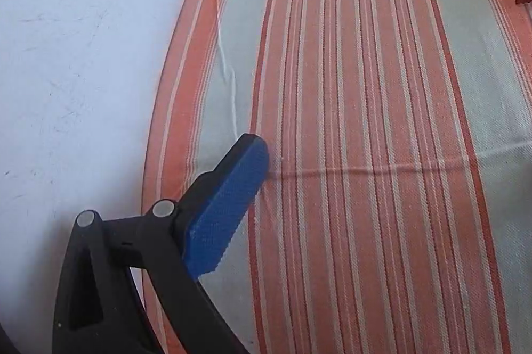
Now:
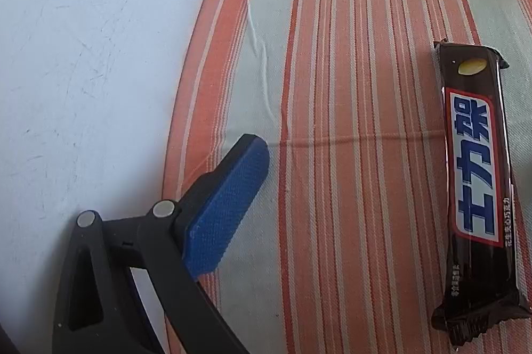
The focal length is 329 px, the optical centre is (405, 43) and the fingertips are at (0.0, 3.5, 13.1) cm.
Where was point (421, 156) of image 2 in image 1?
[388, 190]
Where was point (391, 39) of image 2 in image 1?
[360, 65]
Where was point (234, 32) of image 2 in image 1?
[205, 57]
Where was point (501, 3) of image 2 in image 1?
[478, 23]
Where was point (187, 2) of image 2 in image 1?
[159, 28]
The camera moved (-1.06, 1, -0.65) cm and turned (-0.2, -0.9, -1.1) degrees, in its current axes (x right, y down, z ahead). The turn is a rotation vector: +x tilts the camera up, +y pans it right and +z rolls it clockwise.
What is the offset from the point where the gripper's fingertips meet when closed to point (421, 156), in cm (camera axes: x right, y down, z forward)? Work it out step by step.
Match in image 1: (388, 190)
Lens distortion: too large to triangulate
Depth by eye ≈ 11.0 cm
Right of the camera ≈ 0.6 cm
Down from the camera ≈ 4.0 cm
From the fingertips = (right, down, depth) − fingertips = (0.6, 4.0, 11.0) − (0.0, 3.5, 13.1) = (0.6, 0.5, -2.1) cm
Would closing now pinch that exact spot? yes
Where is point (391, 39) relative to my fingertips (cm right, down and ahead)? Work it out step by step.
Match in image 1: (360, 65)
Lens distortion: small
Corrected for the turn = (360, 65) rotated by (0.2, 0.9, 1.1) degrees = (365, 63)
Parallax in x = 365 − 391 = -26 px
Pixels from centre = 365 − 405 = -40 px
Depth = (focal length × move right − pixels from centre × move ahead) ÷ parallax = (329 × (-1.06) − (-40) × (-0.65)) ÷ (-26) = (-348.74 − 26) ÷ (-26) = -374.74 ÷ (-26) = 14.4 cm
Right of the camera = (x − centre x) × depth ÷ focal length = (391 − 405) × 14.4 ÷ 329 = -0.6 cm
Down from the camera = (y − centre y) × depth ÷ focal length = (39 − 43) × 14.4 ÷ 329 = -0.2 cm
From the fingertips = (right, down, depth) − fingertips = (-0.6, -0.2, 14.4) − (0.0, 3.5, 13.1) = (-0.6, -3.7, 1.3) cm
Would closing now pinch that exact spot? no
